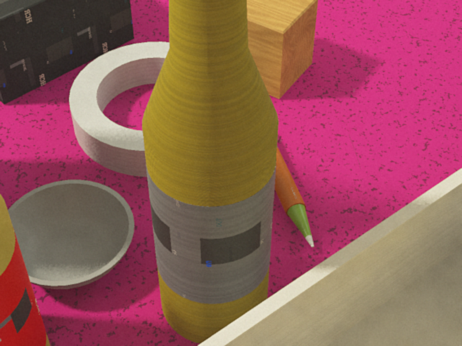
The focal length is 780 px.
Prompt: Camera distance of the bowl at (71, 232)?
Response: 473mm.

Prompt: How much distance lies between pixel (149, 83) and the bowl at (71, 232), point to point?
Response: 148mm.

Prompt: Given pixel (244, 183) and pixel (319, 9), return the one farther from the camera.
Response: Pixel (319, 9).

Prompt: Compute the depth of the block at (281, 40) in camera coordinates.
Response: 524mm.

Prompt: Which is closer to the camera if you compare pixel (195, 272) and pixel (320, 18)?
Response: Pixel (195, 272).

